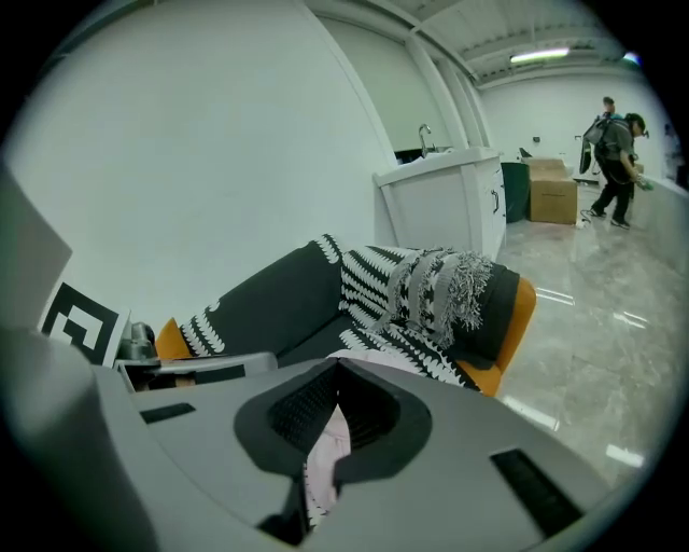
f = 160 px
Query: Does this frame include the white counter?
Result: Yes
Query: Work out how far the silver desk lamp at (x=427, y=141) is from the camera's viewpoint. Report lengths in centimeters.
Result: Silver desk lamp not visible
